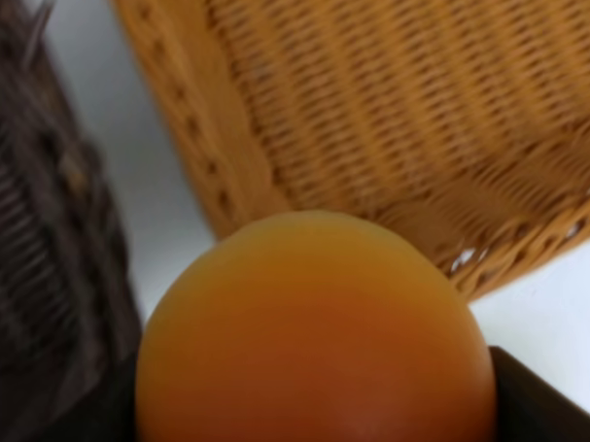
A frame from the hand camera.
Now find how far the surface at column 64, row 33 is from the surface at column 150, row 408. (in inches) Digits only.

7.2

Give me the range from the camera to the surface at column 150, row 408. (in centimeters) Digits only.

9.3

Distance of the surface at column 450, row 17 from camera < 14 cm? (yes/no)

no

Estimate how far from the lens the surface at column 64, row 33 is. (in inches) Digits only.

9.1

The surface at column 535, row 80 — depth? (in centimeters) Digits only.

25.1

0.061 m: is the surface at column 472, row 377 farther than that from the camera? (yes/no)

yes

